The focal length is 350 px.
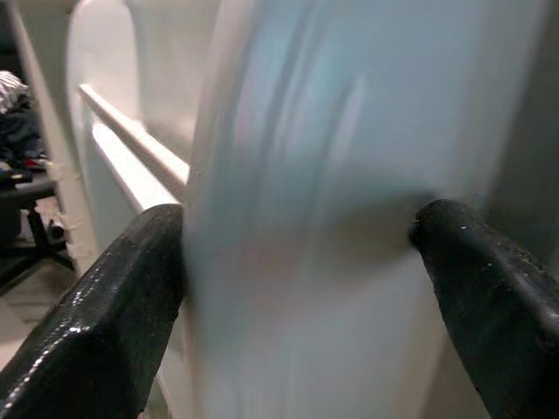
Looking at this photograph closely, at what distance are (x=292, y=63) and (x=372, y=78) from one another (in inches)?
0.78

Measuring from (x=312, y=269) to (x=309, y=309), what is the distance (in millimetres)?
13

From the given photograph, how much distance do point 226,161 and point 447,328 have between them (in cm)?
6.7

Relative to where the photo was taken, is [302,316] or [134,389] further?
[302,316]

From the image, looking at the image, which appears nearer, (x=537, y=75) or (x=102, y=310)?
(x=102, y=310)

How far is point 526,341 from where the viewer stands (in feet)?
0.192

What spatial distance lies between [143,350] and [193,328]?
0.92 inches

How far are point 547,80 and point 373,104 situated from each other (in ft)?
0.168

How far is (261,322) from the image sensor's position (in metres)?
0.091

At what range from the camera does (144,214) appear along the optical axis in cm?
8.9

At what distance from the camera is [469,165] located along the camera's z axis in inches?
3.78

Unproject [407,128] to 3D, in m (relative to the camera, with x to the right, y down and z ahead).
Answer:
(0.032, -0.018, 0.085)

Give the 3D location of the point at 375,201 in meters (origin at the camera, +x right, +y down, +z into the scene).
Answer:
(0.025, -0.001, 0.089)

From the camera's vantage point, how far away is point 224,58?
0.070 m

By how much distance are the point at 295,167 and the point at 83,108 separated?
32.3cm

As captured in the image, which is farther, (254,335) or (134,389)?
(254,335)

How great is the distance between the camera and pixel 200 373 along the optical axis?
0.317 ft

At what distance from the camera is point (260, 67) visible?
0.223 feet

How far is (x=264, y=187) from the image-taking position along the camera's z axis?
0.245 ft

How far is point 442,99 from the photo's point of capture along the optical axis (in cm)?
8.6

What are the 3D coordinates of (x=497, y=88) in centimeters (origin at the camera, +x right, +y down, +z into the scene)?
(5.7, -3.0, 9.0)
